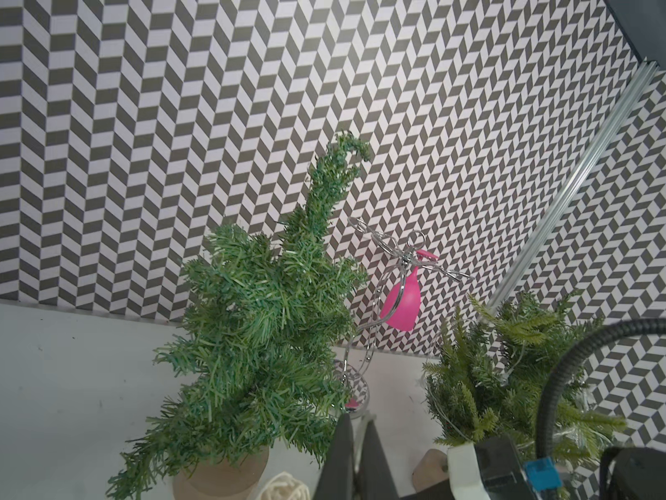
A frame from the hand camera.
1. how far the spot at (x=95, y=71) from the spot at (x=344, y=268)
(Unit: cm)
About 45.5 centimetres apart.
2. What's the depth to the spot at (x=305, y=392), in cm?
27.8 centimetres from the camera.
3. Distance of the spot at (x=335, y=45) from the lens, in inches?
19.2 inches, roughly.
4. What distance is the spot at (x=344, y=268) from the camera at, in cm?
The depth is 28.9 centimetres.
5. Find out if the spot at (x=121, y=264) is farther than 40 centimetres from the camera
yes
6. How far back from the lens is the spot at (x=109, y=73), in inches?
Its depth is about 16.3 inches.
